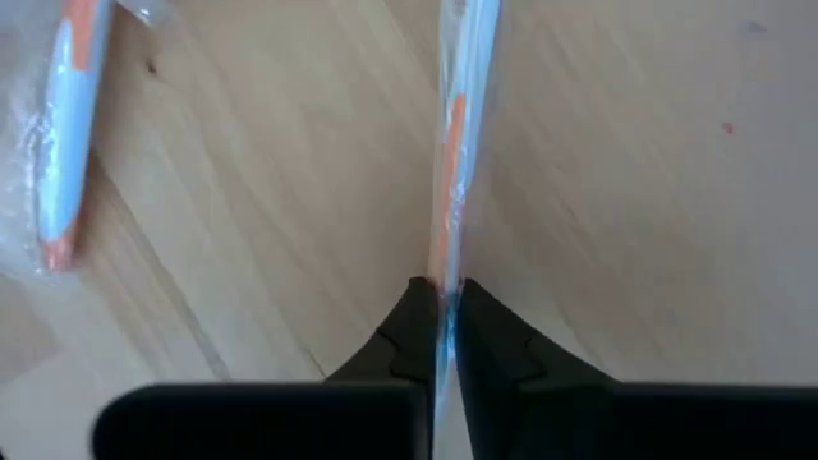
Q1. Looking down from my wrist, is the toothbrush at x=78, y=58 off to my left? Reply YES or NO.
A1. YES.

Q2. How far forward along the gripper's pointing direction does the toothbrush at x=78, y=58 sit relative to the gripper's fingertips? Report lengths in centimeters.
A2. That'd be 2.2 cm.

